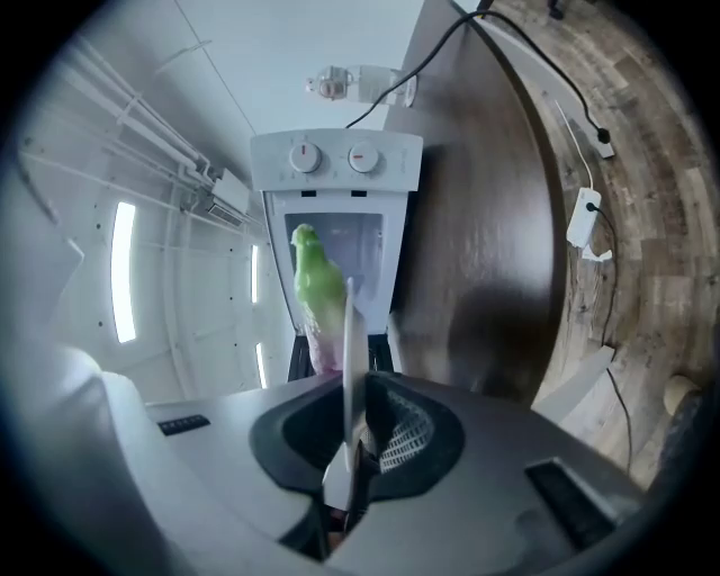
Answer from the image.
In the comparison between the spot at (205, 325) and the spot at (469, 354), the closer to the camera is the spot at (469, 354).
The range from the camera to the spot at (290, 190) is 23.4 cm.
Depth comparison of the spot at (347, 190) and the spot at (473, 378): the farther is the spot at (347, 190).
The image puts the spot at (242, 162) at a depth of 203.1 cm.
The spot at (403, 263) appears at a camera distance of 33.8 cm.
